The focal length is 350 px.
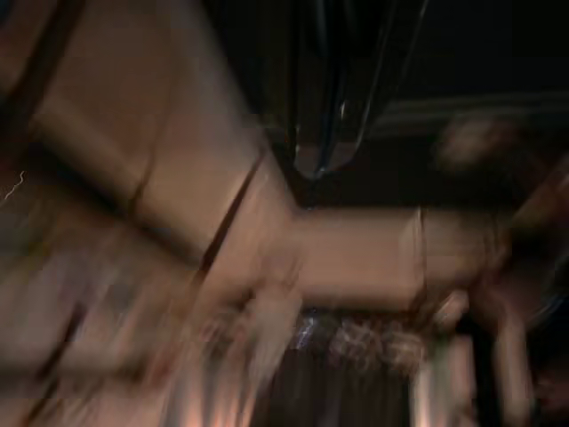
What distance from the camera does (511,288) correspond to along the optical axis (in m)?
1.009

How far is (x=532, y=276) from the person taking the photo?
3.215 ft
